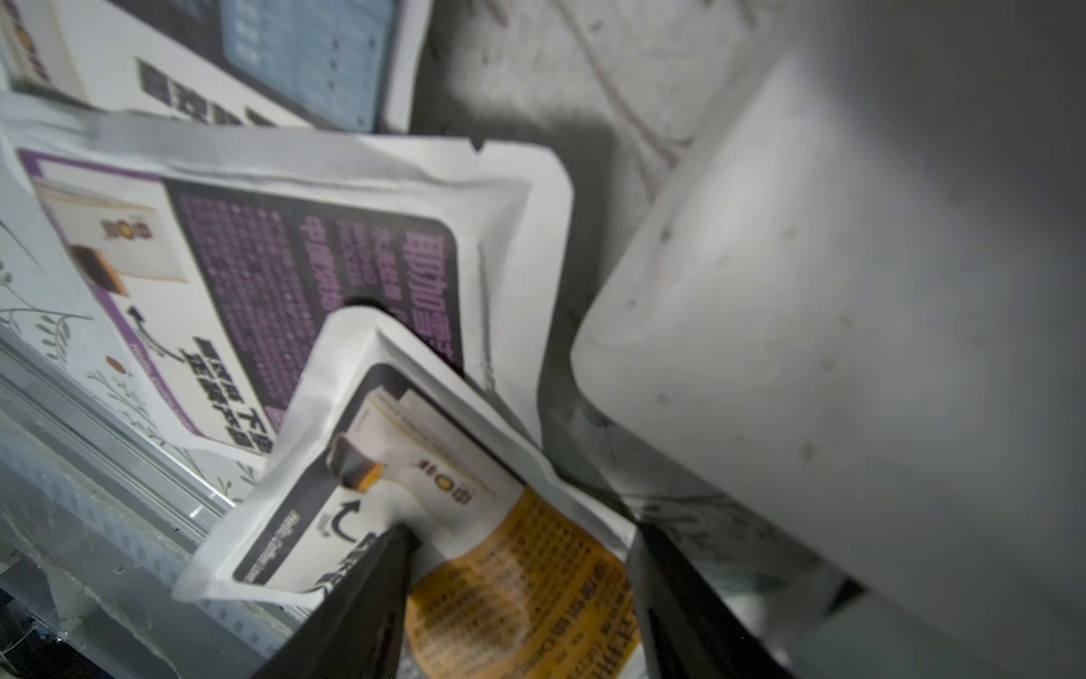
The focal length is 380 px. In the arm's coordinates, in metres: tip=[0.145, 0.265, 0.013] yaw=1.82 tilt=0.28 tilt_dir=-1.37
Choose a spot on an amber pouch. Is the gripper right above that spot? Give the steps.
Amber pouch: pixel (559, 587)
Spot straight below the gripper: (528, 550)
Error right in the picture ≈ 0.009 m
Error up in the picture ≈ -0.002 m
Picture right, in the arm's axes = (cos(yaw), sin(yaw)) = (cos(1.82), sin(1.82)) = (-0.247, 0.969)
Picture up, in the arm's axes = (-sin(yaw), cos(yaw)) = (-0.969, -0.247)
Move = error right × picture right + error up × picture up = 0.009 × (-0.247, 0.969) + (-0.002) × (-0.969, -0.247) = (0.000, 0.009) m
Target = tip + move = (0.145, 0.265) + (0.000, 0.009) = (0.145, 0.274) m
Length of the move = √(0.000² + 0.009²) = 0.009 m
Lined up (within 0.02 m)? 0.009 < 0.02, so yes
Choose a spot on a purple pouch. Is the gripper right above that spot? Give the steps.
Purple pouch: pixel (294, 264)
Spot straight below the gripper: (528, 550)
Error right in the picture ≈ -0.047 m
Error up in the picture ≈ 0.066 m
Picture right, in the arm's axes = (cos(yaw), sin(yaw)) = (cos(1.82), sin(1.82)) = (-0.247, 0.969)
Picture up, in the arm's axes = (-sin(yaw), cos(yaw)) = (-0.969, -0.247)
Move = error right × picture right + error up × picture up = -0.047 × (-0.247, 0.969) + 0.066 × (-0.969, -0.247) = (-0.052, -0.062) m
Target = tip + move = (0.145, 0.265) + (-0.052, -0.062) = (0.093, 0.203) m
Length of the move = √((-0.052)² + (-0.062)²) = 0.081 m
Lined up (within 0.02 m)? 0.081 ≥ 0.02, so no
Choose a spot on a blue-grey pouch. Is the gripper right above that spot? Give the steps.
Blue-grey pouch: pixel (305, 53)
Spot straight below the gripper: (528, 550)
Error right in the picture ≈ -0.034 m
Error up in the picture ≈ 0.097 m
Picture right, in the arm's axes = (cos(yaw), sin(yaw)) = (cos(1.82), sin(1.82)) = (-0.247, 0.969)
Picture up, in the arm's axes = (-sin(yaw), cos(yaw)) = (-0.969, -0.247)
Move = error right × picture right + error up × picture up = -0.034 × (-0.247, 0.969) + 0.097 × (-0.969, -0.247) = (-0.086, -0.057) m
Target = tip + move = (0.145, 0.265) + (-0.086, -0.057) = (0.059, 0.208) m
Length of the move = √((-0.086)² + (-0.057)²) = 0.103 m
Lined up (within 0.02 m)? 0.103 ≥ 0.02, so no
